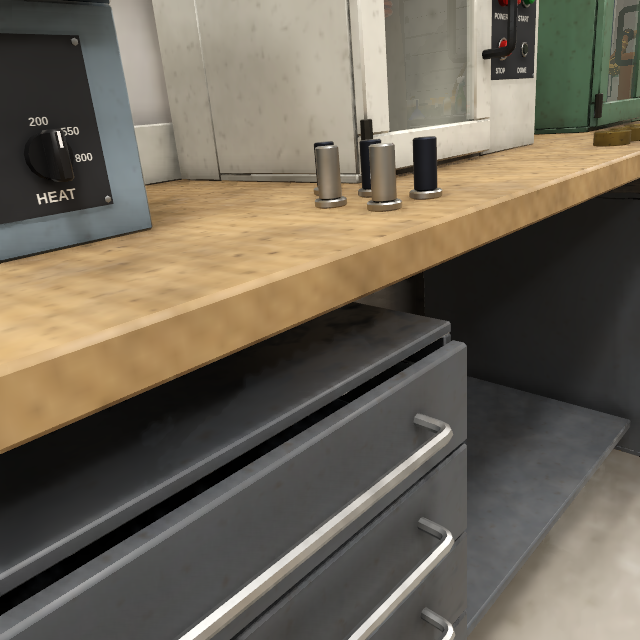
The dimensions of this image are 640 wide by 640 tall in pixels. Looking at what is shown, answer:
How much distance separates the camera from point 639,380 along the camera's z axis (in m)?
1.239

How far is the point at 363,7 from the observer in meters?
0.676

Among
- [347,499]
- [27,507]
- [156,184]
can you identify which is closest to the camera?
[27,507]

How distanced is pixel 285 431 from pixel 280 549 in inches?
8.73

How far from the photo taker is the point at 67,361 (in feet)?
0.876

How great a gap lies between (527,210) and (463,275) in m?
0.890

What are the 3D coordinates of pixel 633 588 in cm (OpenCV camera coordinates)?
(65.8, 56.4, 119.7)

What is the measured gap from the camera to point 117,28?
0.965 m

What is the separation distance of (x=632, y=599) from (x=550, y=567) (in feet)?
0.537

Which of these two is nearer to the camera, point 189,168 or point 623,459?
point 189,168

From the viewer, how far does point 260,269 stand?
368 mm

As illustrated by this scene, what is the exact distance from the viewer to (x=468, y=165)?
84.9 centimetres

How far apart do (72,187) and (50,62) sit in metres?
0.098

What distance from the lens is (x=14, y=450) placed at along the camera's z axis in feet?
1.301

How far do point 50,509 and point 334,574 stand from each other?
0.228 metres

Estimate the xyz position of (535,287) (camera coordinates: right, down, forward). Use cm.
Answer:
(50.7, -7.6, 134.0)

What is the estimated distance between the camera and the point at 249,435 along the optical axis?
0.389 m

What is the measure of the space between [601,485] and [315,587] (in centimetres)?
133.6

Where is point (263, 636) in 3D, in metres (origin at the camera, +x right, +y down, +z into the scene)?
(-0.040, 0.224, 0.404)

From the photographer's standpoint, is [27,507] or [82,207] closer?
[27,507]

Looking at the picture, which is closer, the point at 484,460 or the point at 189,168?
the point at 189,168

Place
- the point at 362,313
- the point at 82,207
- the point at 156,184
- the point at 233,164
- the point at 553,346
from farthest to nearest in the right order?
1. the point at 553,346
2. the point at 156,184
3. the point at 233,164
4. the point at 362,313
5. the point at 82,207

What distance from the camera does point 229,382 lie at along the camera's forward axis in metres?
0.470
